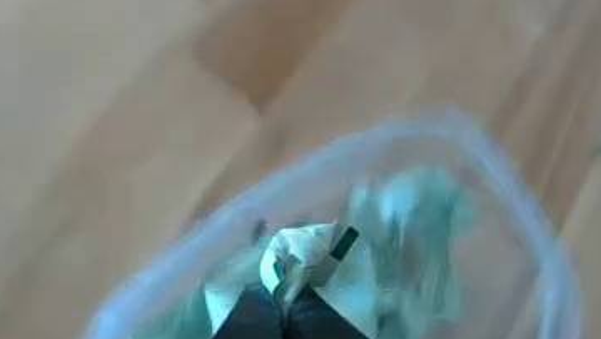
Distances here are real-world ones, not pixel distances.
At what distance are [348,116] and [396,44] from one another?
42mm

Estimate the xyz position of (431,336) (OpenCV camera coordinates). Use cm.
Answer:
(4.9, 6.4, 20.8)

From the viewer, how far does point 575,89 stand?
0.272 metres

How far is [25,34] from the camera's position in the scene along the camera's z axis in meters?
0.178

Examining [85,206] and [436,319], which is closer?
[85,206]

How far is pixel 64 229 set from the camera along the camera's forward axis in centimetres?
16.6

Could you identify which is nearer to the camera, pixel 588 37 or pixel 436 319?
pixel 436 319

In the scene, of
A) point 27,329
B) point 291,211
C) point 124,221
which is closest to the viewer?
point 27,329

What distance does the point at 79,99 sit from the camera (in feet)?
0.589

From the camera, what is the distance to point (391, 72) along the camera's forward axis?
233 millimetres

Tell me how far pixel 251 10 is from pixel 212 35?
20 millimetres

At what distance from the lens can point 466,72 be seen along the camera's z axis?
0.817 ft

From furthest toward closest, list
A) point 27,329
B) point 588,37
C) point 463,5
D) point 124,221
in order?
point 588,37
point 463,5
point 124,221
point 27,329

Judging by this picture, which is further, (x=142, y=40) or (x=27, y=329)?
(x=142, y=40)

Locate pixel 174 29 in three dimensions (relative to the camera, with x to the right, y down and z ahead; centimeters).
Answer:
(-4.7, -5.1, 20.0)

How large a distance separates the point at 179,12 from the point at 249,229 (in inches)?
3.33

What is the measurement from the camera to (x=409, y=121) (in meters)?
0.231

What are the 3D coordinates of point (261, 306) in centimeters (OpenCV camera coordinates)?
(-0.7, 2.4, 9.3)

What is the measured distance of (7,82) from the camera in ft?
0.562

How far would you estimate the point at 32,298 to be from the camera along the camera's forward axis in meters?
0.157

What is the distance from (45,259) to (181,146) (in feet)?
0.196

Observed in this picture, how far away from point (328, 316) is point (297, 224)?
0.357 feet

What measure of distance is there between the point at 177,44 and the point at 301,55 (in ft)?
0.160
